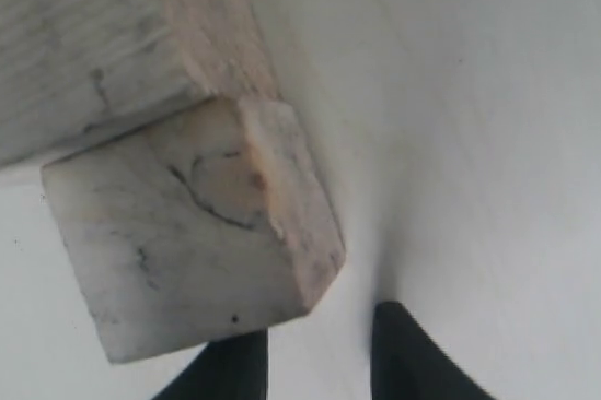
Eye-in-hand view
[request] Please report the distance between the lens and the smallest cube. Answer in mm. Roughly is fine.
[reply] Roughly 86 mm
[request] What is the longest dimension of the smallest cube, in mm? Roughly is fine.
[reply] Roughly 53 mm
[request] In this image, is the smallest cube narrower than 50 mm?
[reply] Yes
